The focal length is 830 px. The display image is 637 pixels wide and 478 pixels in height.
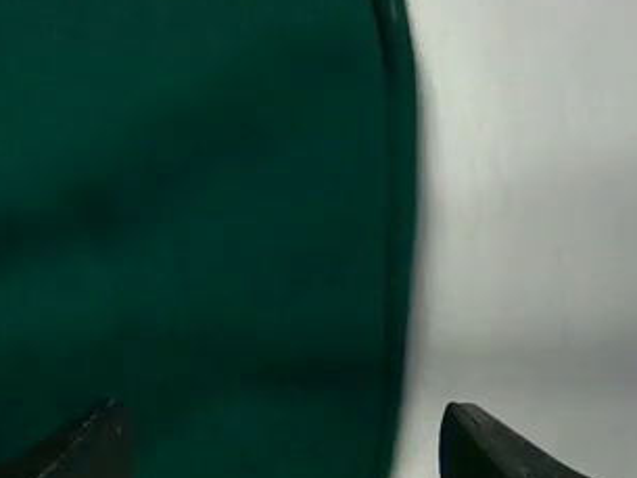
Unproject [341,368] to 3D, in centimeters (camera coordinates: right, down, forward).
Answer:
(0.6, 3.6, 22.7)

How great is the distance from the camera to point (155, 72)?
0.758 feet

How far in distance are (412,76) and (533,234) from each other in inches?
2.08

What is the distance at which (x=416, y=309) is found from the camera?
226 mm

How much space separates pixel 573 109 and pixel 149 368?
13.6 centimetres

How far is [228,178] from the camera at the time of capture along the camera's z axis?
23.1 centimetres

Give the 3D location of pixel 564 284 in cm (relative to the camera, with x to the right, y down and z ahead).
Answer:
(6.4, 1.2, 21.8)

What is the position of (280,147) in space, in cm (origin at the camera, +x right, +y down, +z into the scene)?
(-1.0, -2.5, 22.8)

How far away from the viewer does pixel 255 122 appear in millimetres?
228

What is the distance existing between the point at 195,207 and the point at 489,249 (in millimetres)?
82

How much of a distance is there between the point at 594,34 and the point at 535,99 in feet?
0.069

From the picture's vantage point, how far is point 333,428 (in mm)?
227

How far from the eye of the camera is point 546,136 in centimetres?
21.8

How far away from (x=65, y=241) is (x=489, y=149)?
123mm

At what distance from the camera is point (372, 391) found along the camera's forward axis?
22.6cm

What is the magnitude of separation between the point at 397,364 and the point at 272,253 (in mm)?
46

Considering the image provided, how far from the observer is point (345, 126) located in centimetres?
22.5

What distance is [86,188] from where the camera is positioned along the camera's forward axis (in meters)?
0.236
